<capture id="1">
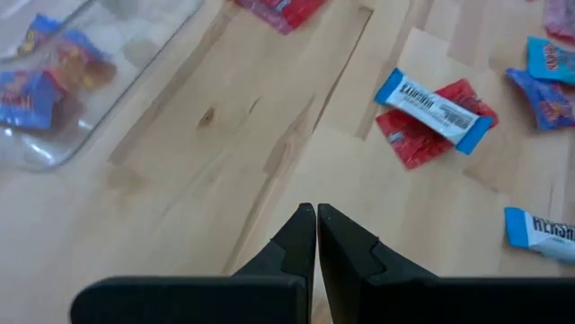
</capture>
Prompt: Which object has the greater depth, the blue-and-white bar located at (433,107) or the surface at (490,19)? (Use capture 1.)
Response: The surface at (490,19)

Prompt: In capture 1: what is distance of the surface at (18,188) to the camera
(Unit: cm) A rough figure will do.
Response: 21 centimeters

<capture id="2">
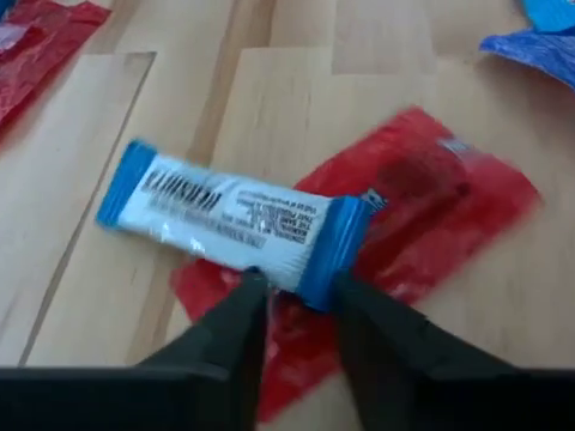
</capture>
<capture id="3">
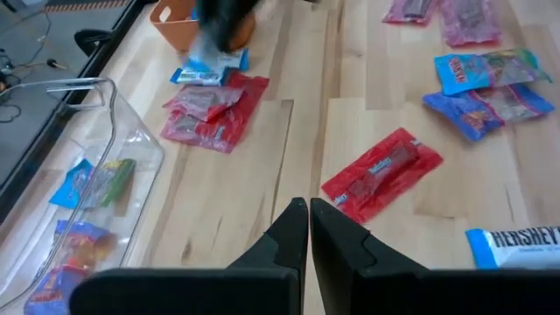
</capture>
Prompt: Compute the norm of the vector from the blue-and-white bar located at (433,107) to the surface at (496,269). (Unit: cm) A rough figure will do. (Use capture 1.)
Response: 14 centimeters

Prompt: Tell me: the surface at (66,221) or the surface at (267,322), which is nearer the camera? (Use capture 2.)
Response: The surface at (267,322)

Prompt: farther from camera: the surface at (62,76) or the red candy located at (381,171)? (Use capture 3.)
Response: The surface at (62,76)

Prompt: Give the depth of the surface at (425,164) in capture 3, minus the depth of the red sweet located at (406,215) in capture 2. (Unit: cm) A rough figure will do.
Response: 15 centimeters

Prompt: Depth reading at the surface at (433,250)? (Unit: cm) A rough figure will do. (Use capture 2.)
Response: 12 centimeters

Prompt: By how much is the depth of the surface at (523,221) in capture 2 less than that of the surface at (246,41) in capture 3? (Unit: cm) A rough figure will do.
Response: 32 centimeters

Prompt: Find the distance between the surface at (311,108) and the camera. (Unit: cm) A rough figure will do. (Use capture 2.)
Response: 16 centimeters

